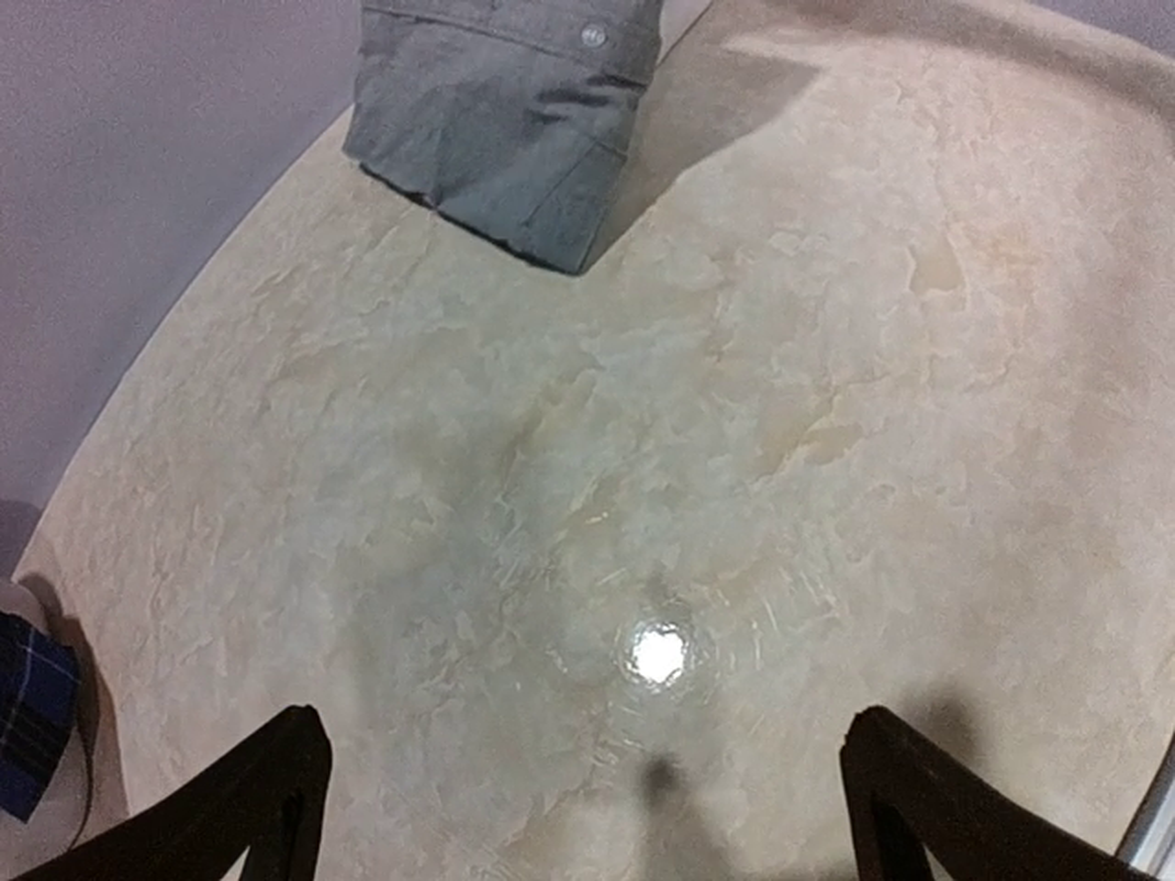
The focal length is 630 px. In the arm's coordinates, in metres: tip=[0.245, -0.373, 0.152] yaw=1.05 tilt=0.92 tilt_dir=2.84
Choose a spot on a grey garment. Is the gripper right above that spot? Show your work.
Grey garment: at (505, 112)
Where the gripper would land: (689, 732)
Gap right in the image ≈ -0.072 m
Gap up in the image ≈ 0.307 m
Image right, in the arm's axes = (cos(yaw), sin(yaw)) = (cos(1.05), sin(1.05)) = (0.498, 0.867)
Image up, in the arm's axes = (-sin(yaw), cos(yaw)) = (-0.867, 0.498)
Move = gap right × image right + gap up × image up = -0.072 × (0.498, 0.867) + 0.307 × (-0.867, 0.498) = (-0.302, 0.090) m
Goal = tip + move = (0.245, -0.373) + (-0.302, 0.090) = (-0.057, -0.283) m
Length of the move = √((-0.302)² + 0.090²) = 0.315 m
Lined up (within 0.02 m)? 0.315 ≥ 0.02, so no
